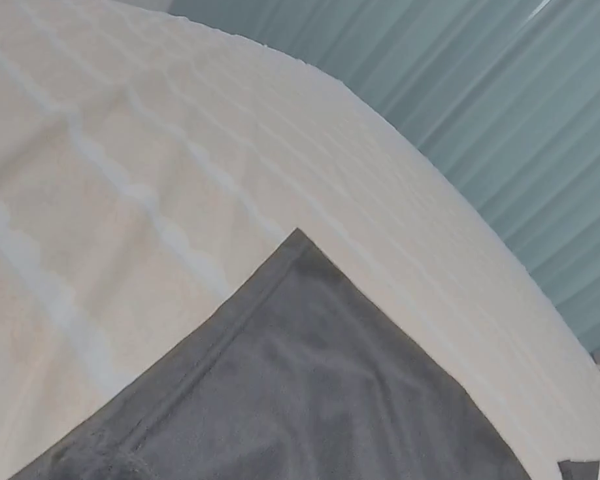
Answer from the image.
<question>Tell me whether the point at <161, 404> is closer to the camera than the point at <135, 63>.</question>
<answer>yes</answer>
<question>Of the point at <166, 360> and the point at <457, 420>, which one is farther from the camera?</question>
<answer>the point at <457, 420></answer>
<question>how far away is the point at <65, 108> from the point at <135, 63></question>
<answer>15.8cm</answer>
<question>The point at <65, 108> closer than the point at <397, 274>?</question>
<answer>yes</answer>
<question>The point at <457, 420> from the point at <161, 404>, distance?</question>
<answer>19.4cm</answer>
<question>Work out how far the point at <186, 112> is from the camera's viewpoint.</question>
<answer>31.1cm</answer>
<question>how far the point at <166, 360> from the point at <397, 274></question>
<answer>24.5cm</answer>
